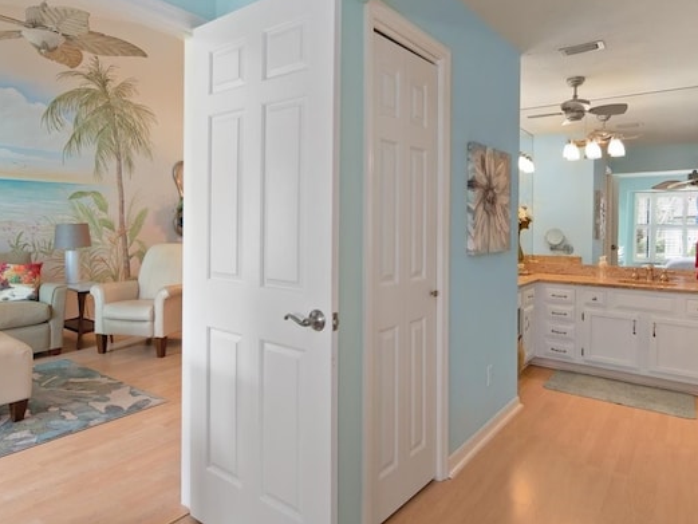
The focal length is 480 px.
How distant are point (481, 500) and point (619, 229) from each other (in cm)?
280

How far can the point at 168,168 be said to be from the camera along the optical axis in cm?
599

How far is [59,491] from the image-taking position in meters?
2.32

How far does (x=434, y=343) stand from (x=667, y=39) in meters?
2.35

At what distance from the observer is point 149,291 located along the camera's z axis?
5101 mm

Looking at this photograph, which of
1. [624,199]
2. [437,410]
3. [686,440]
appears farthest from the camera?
[624,199]

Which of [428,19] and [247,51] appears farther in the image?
[428,19]

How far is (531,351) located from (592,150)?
1.79m

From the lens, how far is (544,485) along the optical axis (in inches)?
95.9

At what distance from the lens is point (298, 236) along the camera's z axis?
5.28ft

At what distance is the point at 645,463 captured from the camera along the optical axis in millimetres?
2694

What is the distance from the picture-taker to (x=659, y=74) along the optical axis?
350 centimetres

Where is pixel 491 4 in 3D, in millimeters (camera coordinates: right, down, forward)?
(757, -1373, 2564)

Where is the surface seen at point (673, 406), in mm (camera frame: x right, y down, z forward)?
(2286, 1018, 3524)

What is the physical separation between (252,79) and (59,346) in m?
4.03

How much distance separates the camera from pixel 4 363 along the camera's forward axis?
117 inches

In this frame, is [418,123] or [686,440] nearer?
[418,123]

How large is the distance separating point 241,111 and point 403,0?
94 cm

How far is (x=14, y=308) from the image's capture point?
4.28m

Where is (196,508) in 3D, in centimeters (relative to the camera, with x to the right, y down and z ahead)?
(-65, 104, 206)

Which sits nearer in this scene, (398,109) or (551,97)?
(398,109)

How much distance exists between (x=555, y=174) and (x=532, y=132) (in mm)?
461

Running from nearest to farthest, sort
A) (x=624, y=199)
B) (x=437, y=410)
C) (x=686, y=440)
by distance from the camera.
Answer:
(x=437, y=410)
(x=686, y=440)
(x=624, y=199)
